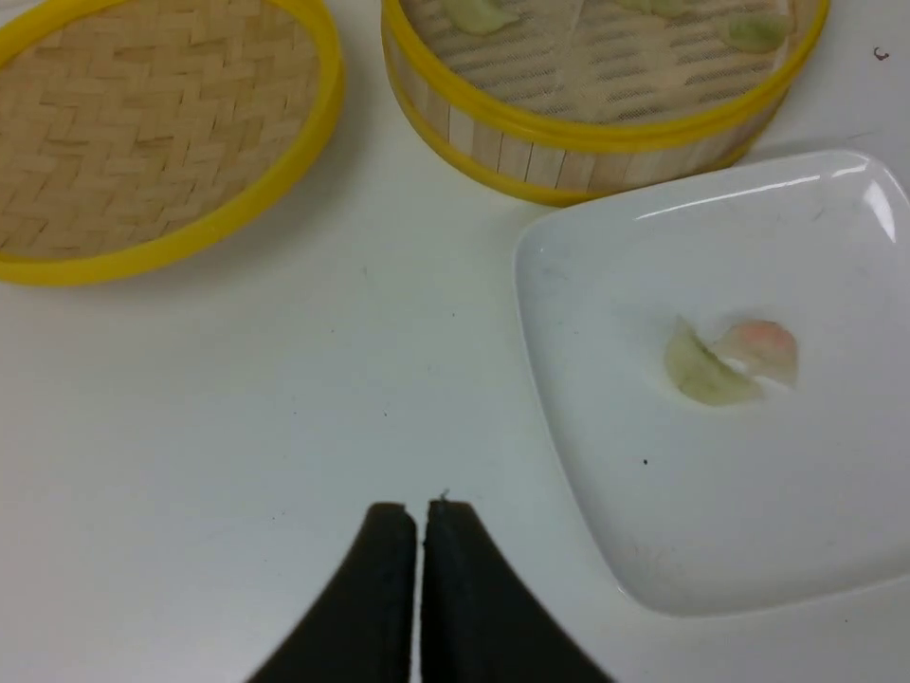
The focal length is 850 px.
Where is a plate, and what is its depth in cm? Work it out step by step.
Location: (787, 531)
Edges: (717, 172), (822, 596)
Apparent span = √((822 − 717)² + (596 − 172)²) = 437 px
Actual span ≈ 23.6 cm
Depth = focal length × actual span ÷ apparent span = 850 × 23.6 ÷ 437 = 45.9 cm
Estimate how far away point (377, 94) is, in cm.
54.3
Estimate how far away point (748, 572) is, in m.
0.425
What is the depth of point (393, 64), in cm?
51.1
